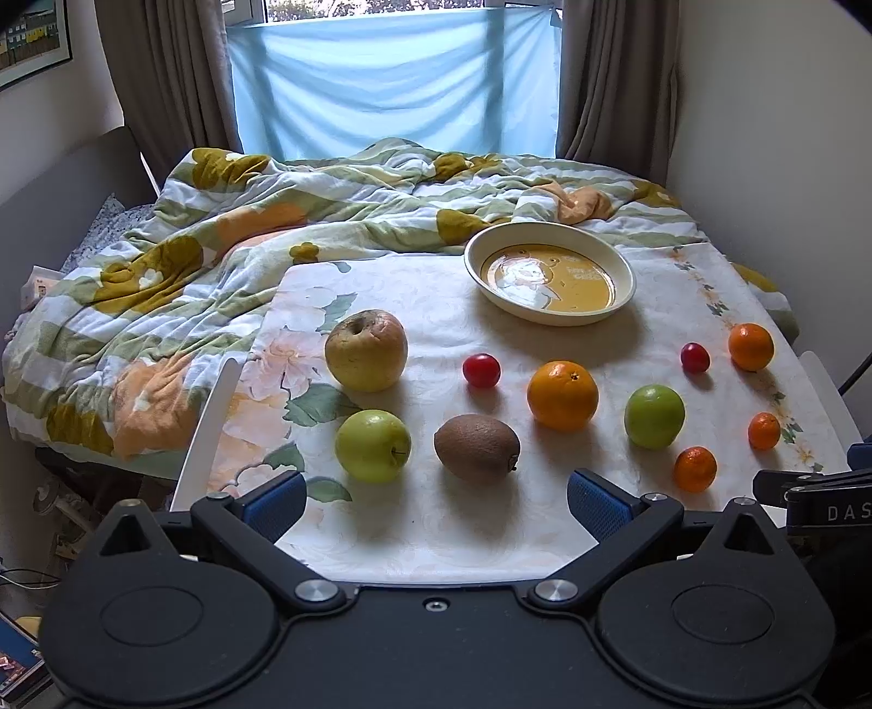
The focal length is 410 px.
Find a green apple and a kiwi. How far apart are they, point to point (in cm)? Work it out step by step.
Green apple: at (374, 444), depth ≈ 27.0 cm
Kiwi: at (479, 449), depth ≈ 26.9 cm
Offset in the image plane ≈ 7.1 cm
Depth offset = 27.0 − 26.9 = 0.1 cm
Total distance = √(offset in the image plane² + depth offset²) = √(7.1² + 0.1²) = 7.1 cm
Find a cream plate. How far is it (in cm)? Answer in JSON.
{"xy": [606, 279], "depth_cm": 44.6}
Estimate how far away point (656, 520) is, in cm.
7.9
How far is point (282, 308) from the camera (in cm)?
43.4
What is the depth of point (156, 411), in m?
0.59
